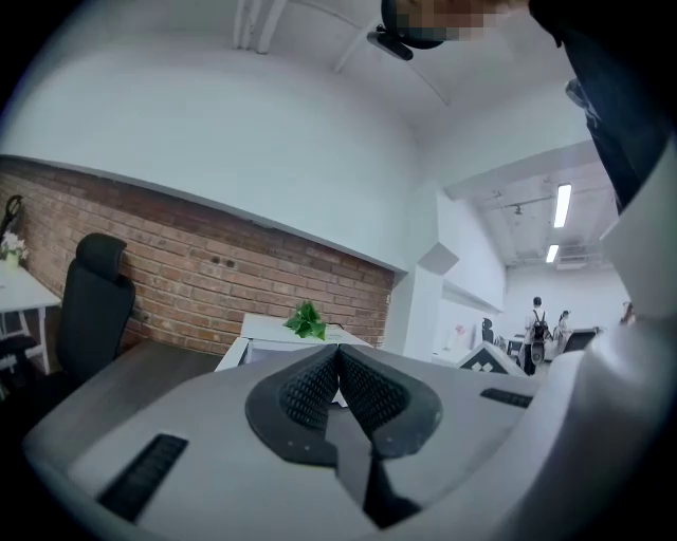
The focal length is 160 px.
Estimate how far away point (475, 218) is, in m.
2.171
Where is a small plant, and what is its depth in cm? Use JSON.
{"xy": [306, 318], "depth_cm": 50.3}
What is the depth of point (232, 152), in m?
0.532
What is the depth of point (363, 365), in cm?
8.0
